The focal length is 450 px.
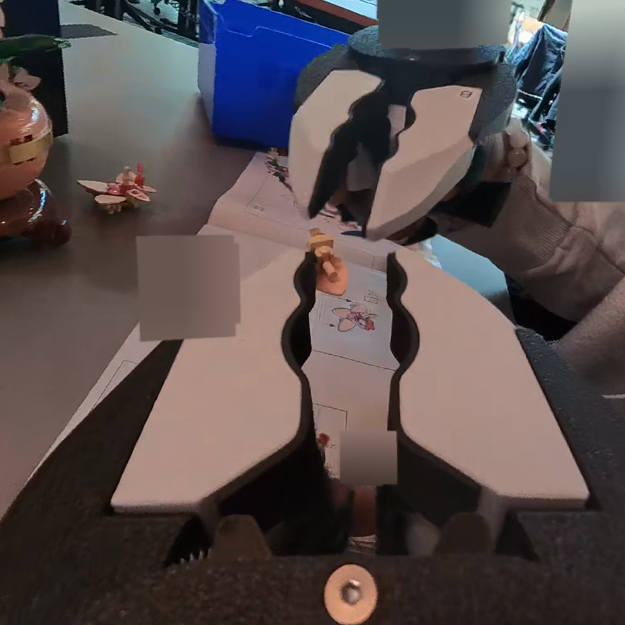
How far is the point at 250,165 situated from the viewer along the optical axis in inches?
16.36

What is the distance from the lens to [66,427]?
17.9cm

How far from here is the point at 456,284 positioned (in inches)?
4.14

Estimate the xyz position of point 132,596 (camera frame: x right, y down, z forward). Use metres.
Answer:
(-0.020, 0.031, 0.054)

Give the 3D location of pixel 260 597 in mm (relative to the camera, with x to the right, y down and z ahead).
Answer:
(-5, 31, 52)

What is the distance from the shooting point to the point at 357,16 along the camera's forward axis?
1545 millimetres

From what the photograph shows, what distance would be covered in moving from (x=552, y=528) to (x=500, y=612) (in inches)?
0.62

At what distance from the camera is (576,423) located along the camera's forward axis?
0.07 m

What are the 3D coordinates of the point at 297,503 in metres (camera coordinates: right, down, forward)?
(-0.002, 0.032, 0.079)

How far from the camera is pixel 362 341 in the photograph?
25.8 cm

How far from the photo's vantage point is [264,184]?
1.280 feet

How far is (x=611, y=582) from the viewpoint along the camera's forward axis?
5.3cm

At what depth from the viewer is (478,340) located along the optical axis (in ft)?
0.29
